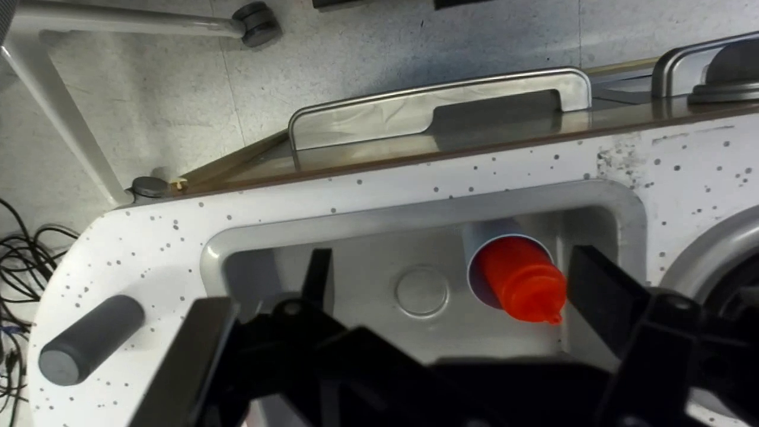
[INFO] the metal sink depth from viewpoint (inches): 9.4
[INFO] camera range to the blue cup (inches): 10.0
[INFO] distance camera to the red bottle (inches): 8.5
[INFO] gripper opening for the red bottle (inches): 1.3
